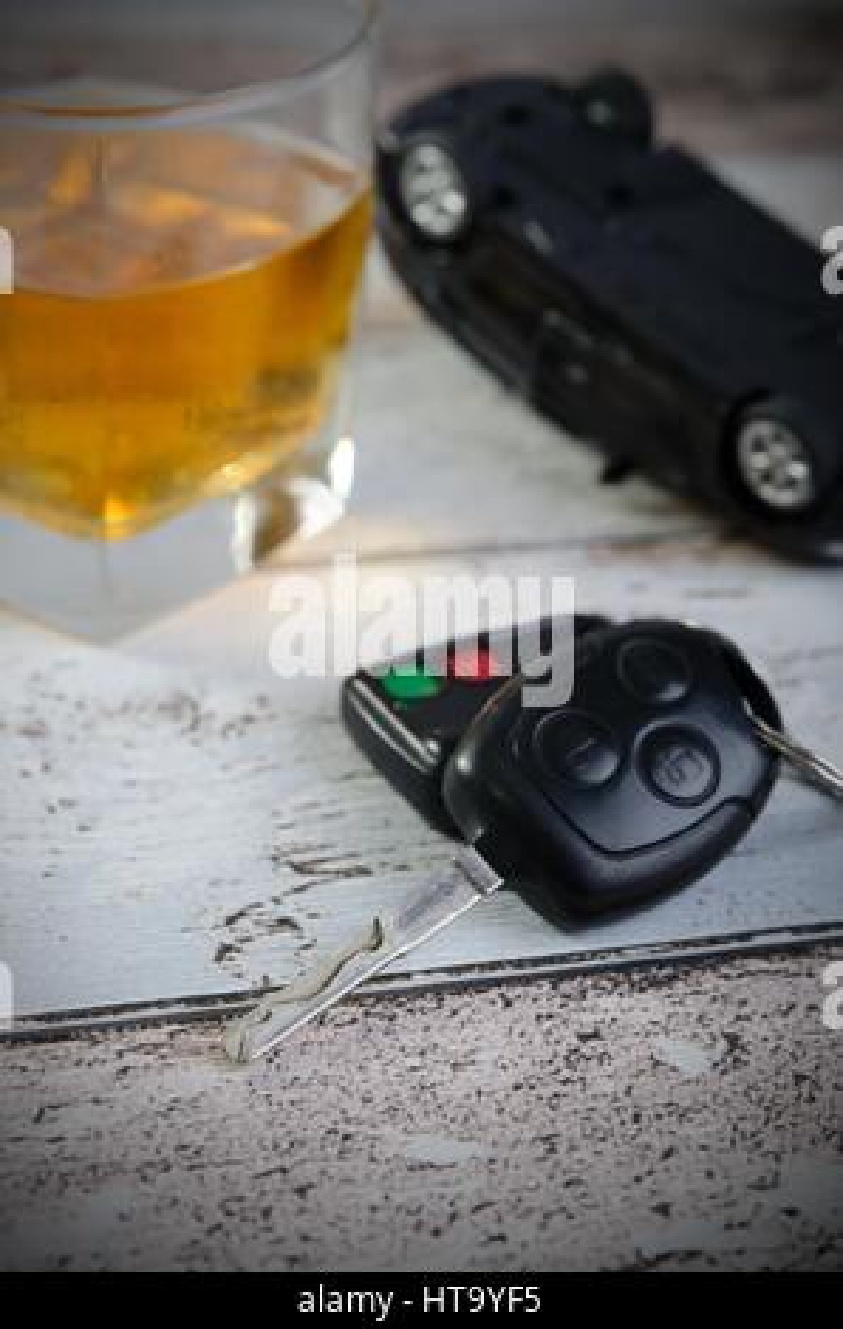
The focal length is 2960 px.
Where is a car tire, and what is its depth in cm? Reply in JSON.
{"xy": [434, 190], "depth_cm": 51.9}
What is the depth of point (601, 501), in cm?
50.5
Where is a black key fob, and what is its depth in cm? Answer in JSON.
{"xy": [618, 770], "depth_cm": 40.5}
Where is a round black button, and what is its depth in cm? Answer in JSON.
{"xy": [578, 750], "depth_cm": 40.5}
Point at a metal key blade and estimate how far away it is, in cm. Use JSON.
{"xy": [363, 959], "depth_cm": 40.3}
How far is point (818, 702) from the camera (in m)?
0.462
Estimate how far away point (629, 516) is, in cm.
50.3
